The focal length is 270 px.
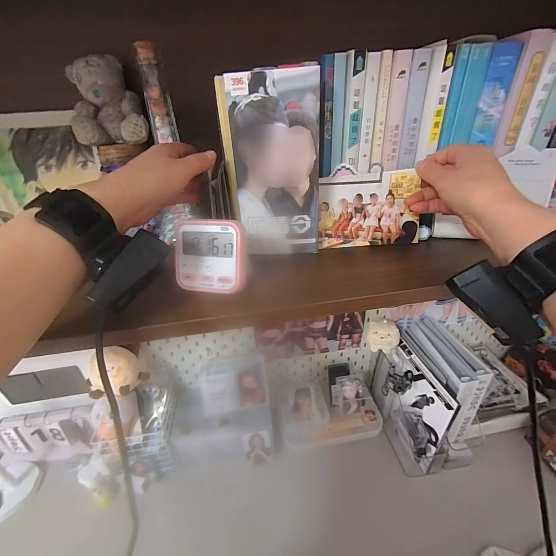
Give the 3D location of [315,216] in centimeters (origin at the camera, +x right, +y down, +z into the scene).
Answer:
(4.4, -7.3, 32.4)

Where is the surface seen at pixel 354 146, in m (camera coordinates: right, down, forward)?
(0.092, -0.158, 0.328)

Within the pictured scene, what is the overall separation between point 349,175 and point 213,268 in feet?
0.67

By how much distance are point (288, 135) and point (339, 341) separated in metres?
0.48

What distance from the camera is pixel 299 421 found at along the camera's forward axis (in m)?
0.60

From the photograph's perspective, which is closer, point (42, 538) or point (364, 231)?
point (364, 231)

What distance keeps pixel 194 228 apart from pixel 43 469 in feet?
2.35

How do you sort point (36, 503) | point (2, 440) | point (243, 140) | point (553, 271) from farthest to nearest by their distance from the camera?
point (2, 440), point (36, 503), point (243, 140), point (553, 271)

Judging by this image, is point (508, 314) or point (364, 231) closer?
point (508, 314)

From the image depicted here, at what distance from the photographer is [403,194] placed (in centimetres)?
33.0

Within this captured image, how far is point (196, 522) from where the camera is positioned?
55.5cm

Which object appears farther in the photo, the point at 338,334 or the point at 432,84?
the point at 338,334

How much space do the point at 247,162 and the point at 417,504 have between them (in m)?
0.67

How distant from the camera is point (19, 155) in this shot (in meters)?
0.38

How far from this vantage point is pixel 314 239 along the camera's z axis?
1.104 ft

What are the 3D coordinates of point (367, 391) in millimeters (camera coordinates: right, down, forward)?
(203, 259, 621)

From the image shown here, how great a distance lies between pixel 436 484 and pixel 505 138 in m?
0.61

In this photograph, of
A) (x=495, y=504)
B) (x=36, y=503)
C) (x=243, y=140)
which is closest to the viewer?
(x=243, y=140)

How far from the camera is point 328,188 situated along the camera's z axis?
338 mm

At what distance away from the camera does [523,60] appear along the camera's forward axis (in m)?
0.30

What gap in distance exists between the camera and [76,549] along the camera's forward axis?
50.7 cm

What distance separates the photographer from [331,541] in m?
0.50

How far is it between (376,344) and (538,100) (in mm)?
457
